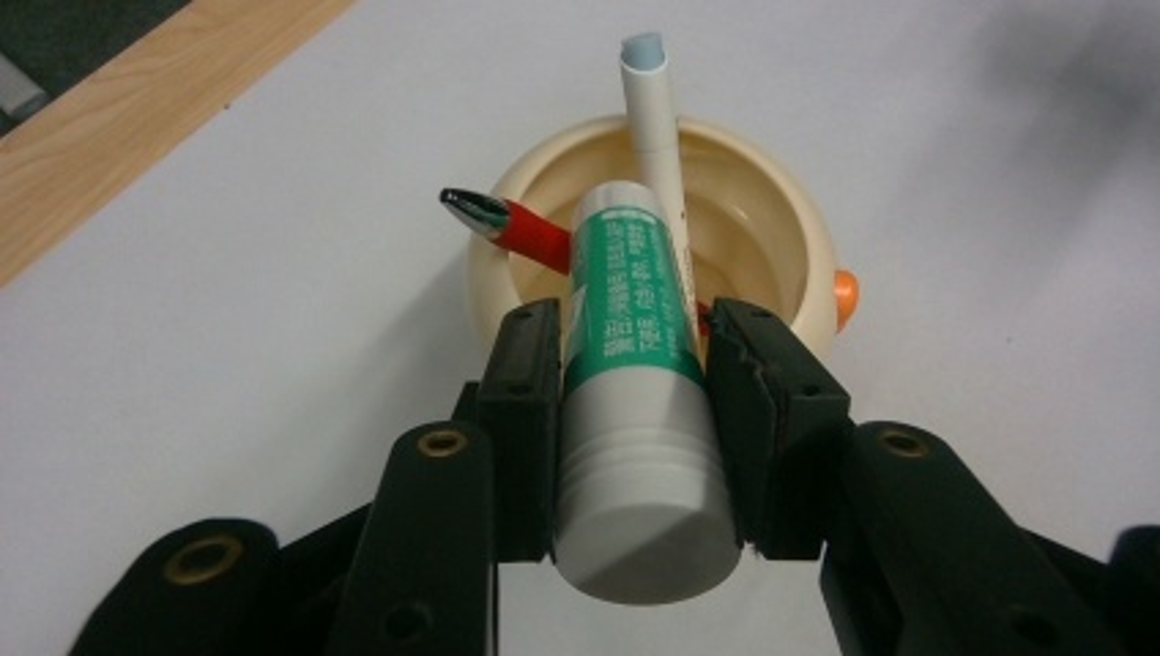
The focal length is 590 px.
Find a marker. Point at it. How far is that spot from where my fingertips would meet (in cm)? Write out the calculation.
Where the fingertips would meet: pixel (634, 363), depth ≈ 11.2 cm
Marker: pixel (496, 217), depth ≈ 13.5 cm
Forward = object depth − fingertip depth = 13.5 − 11.2 = 2.3 cm
Right of the fingertips ≈ -2.9 cm
Down from the fingertips ≈ -3.2 cm
Total distance = √(forward² + right² + down²) = √(2.3² + (-2.9)² + (-3.2)²) = 4.9 cm
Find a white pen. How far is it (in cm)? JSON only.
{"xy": [641, 47], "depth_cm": 14.6}
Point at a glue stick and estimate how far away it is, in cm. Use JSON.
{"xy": [647, 537], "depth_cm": 7.9}
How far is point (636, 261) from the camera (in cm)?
10.3
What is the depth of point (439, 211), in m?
0.27
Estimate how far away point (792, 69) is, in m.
0.31
